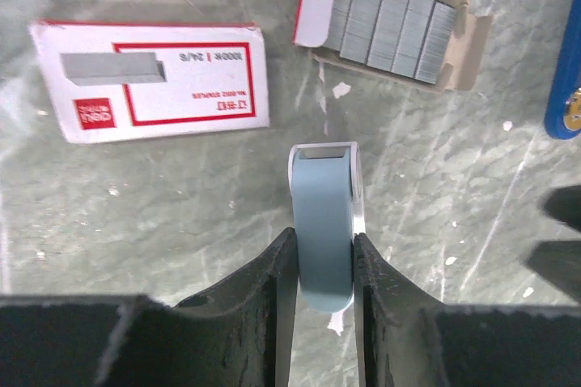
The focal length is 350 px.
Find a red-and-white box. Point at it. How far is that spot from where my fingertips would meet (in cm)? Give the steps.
Where the fingertips would meet: pixel (327, 236), depth ~ 14.9 cm
Red-and-white box: pixel (184, 87), depth ~ 12.3 cm
Ahead = object depth - fingertip depth = 12.3 - 14.9 = -2.6 cm
Right of the fingertips ~ -5.0 cm
Down from the fingertips ~ -5.5 cm
Total distance = sqrt(ahead**2 + right**2 + down**2) = sqrt((-2.6)**2 + (-5.0)**2 + (-5.5)**2) = 7.9 cm
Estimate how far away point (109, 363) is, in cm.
3.2
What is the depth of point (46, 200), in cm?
13.3
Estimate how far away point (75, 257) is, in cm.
14.5
